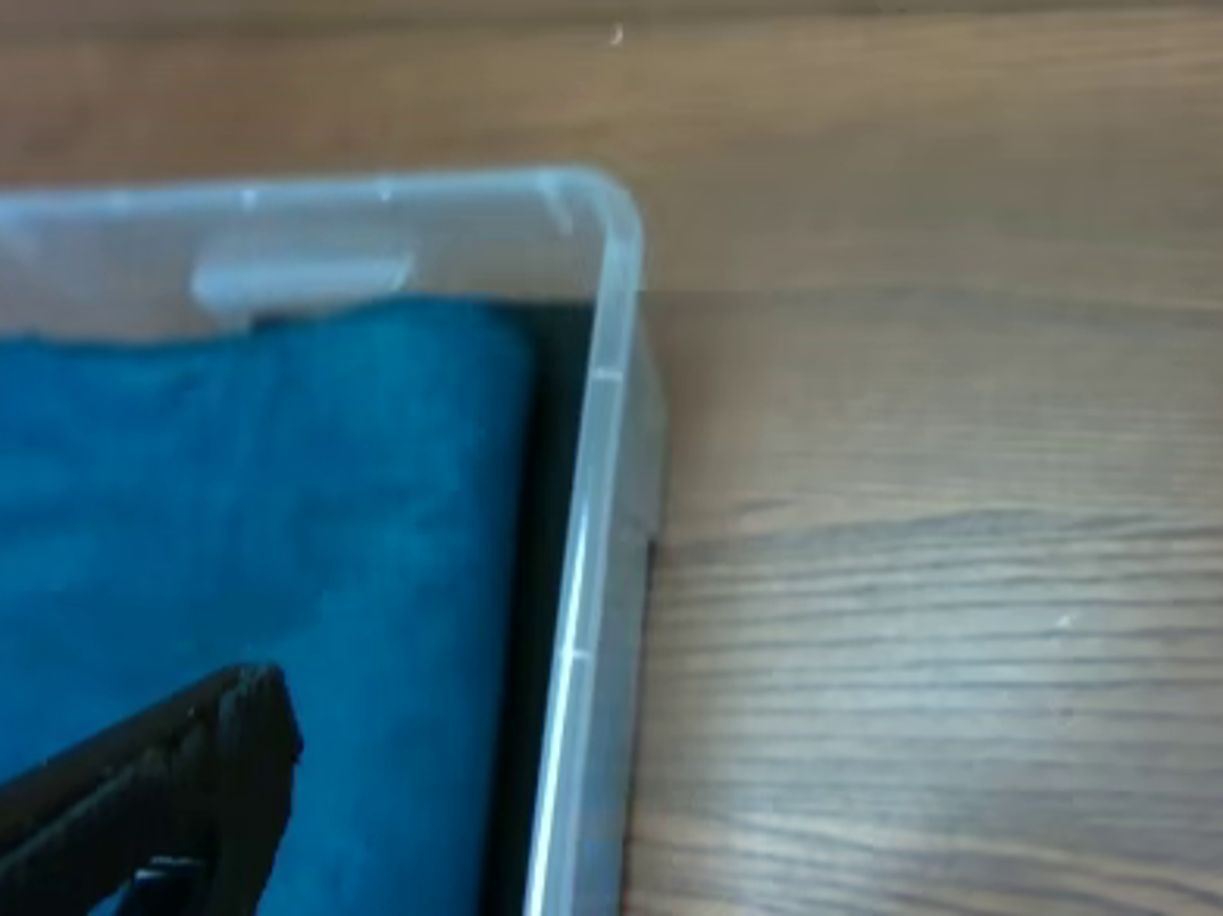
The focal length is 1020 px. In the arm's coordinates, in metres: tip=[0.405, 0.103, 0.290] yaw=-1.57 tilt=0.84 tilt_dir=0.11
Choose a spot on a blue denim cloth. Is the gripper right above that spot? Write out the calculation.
Blue denim cloth: pixel (204, 504)
Going straight down, the gripper lands at: (865, 768)
Offset right in the image ~ -0.198 m
Offset up in the image ~ 0.072 m
Image right, in the arm's axes = (cos(yaw), sin(yaw)) = (cos(-1.57), sin(-1.57)) = (0.001, -1.000)
Image up, in the arm's axes = (-sin(yaw), cos(yaw)) = (1.000, 0.001)
Move = offset right * image right + offset up * image up = -0.198 * (0.001, -1.000) + 0.072 * (1.000, 0.001) = (0.072, 0.198) m
New position = tip + move = (0.405, 0.103) + (0.072, 0.198) = (0.477, 0.301) m
Distance to move = sqrt(0.072**2 + 0.198**2) = 0.211 m
Lined up (within 0.02 m)? 0.211 >= 0.02, so no
